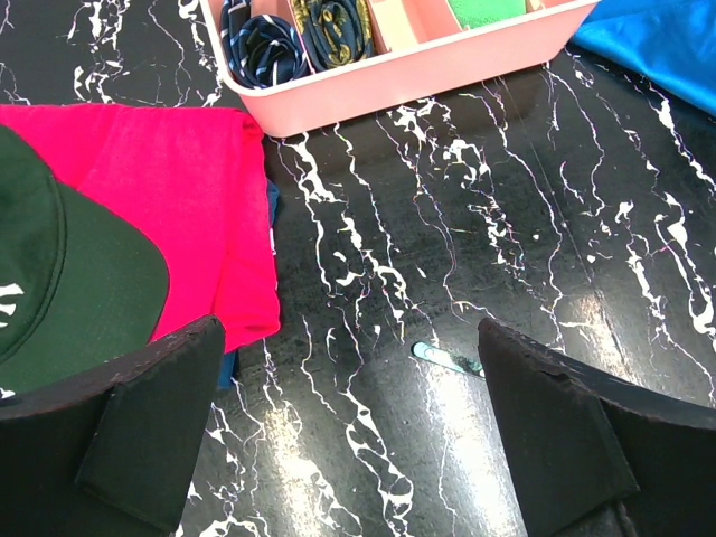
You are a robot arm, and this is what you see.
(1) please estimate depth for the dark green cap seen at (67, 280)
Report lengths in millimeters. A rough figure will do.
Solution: approximately 305 mm
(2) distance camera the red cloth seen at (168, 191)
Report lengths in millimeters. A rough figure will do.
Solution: approximately 341 mm
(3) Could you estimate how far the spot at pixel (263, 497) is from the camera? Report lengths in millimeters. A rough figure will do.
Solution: approximately 329 mm
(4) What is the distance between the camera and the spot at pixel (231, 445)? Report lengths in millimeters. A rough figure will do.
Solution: approximately 336 mm
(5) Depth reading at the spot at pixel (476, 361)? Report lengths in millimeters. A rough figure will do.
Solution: approximately 346 mm
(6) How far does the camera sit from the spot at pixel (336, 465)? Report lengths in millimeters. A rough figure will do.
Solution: approximately 333 mm
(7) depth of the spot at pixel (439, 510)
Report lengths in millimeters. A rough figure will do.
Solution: approximately 327 mm
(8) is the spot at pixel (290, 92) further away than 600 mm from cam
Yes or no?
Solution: no
